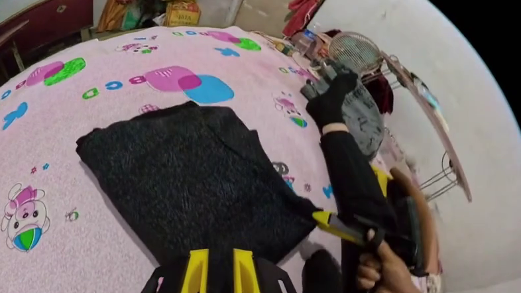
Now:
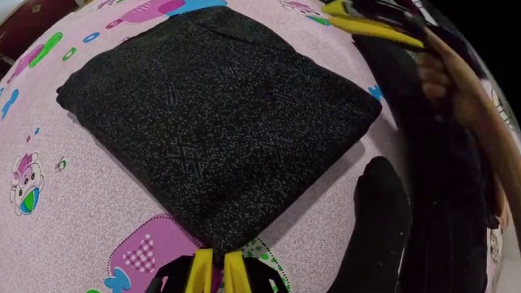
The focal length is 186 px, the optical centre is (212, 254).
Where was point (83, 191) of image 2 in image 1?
[96, 248]
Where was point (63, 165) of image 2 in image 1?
[76, 216]
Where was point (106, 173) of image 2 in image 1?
[121, 238]
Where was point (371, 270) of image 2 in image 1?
out of view
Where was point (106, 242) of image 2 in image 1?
out of view
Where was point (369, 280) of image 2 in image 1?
out of view
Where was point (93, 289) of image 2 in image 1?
out of view
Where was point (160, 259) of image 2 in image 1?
out of view
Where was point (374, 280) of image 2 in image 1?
out of view
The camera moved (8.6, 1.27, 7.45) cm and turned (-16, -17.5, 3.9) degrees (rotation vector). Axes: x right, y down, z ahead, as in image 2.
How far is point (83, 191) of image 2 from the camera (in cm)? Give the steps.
In image 1: (96, 248)
Lens distortion: too large to triangulate
Depth by eye ≈ 22.8 cm
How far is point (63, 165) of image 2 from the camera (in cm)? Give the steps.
In image 1: (76, 216)
Lens distortion: too large to triangulate
Depth by eye ≈ 22.3 cm
